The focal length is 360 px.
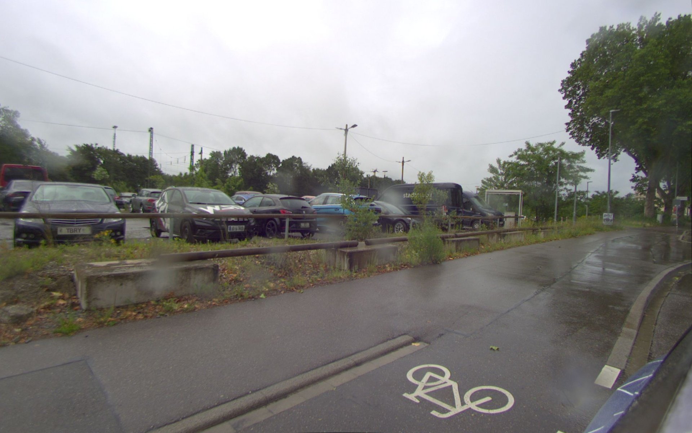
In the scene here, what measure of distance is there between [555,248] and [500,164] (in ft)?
56.5

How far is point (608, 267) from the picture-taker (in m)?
8.39

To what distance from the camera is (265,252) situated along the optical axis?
6.25 meters

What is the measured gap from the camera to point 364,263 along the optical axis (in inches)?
289

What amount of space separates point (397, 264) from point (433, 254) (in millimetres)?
1181

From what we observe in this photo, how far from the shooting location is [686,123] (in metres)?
34.7

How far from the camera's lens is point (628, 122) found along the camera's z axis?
124ft

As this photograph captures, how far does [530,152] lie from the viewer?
28.0 m

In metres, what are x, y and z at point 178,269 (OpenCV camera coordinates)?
(-2.16, 0.72, 4.74)

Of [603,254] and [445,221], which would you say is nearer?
[603,254]

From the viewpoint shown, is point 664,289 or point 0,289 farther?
point 664,289

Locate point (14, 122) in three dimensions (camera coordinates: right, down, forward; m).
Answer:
(-66.76, -17.72, 73.16)

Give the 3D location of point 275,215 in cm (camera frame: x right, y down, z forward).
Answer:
(-170, 9, 926)

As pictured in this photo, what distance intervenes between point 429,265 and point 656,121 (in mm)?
42262

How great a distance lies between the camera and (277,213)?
9333mm

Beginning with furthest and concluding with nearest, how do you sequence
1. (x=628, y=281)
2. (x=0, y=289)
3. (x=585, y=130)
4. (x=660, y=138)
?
(x=585, y=130) → (x=660, y=138) → (x=628, y=281) → (x=0, y=289)

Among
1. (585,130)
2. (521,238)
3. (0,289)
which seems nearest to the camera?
(0,289)

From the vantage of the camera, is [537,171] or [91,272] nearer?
[91,272]

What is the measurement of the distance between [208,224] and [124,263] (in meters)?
3.79

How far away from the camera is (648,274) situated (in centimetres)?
773

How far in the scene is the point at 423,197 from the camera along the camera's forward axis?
1401 centimetres

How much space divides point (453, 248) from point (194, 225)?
6.66 meters

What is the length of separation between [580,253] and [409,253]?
5891mm
